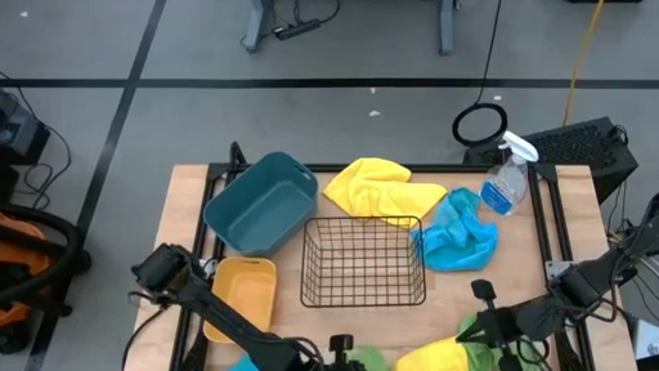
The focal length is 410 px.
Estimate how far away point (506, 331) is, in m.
0.696
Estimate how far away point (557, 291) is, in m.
0.690
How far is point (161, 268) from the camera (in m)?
0.661
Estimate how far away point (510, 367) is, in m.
0.718
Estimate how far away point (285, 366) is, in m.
0.683
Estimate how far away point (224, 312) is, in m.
0.654
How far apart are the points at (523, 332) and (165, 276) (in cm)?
62.0
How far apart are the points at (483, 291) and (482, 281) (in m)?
0.020
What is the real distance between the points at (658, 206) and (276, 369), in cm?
71.7
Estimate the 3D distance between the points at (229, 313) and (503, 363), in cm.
47.7
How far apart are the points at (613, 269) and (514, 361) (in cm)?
22.9
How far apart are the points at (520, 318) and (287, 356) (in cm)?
41.0
